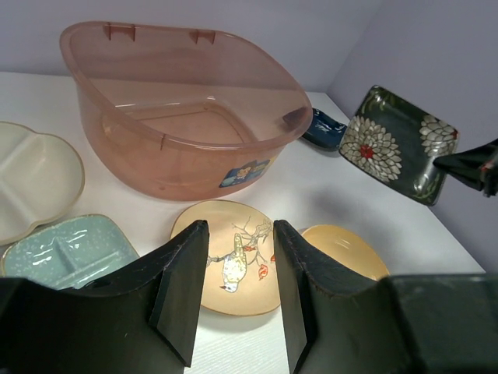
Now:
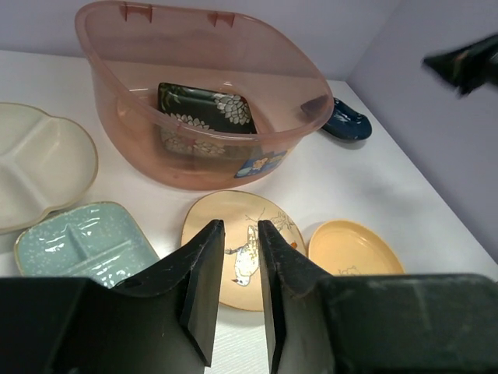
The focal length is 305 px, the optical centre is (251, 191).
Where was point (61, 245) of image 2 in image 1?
[49, 258]
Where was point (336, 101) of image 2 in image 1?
[317, 112]
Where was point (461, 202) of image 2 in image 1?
[440, 204]
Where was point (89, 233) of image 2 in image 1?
[77, 246]
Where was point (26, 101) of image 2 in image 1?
[12, 119]
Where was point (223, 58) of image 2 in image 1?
[206, 74]
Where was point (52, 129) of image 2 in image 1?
[38, 146]
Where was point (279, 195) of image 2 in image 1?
[264, 203]
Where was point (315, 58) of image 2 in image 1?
[295, 71]
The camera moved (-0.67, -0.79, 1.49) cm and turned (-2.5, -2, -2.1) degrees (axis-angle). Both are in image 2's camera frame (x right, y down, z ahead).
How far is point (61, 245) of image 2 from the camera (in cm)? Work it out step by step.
In image 1: (49, 258)
Lens distortion: small
Corrected for the turn = (49, 258) rotated by (2.5, 2, 2.1) degrees = (63, 236)
Disparity in y = 236 - 245 = -9 px, too small to triangulate
Estimated depth ~ 36.6 cm
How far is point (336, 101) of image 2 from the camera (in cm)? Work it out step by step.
In image 1: (317, 112)
Lens distortion: small
Corrected for the turn = (317, 112) rotated by (2.5, 2, 2.1) degrees = (332, 100)
Disparity in x = 332 - 336 = -4 px, too small to triangulate
Estimated depth ~ 80.8 cm
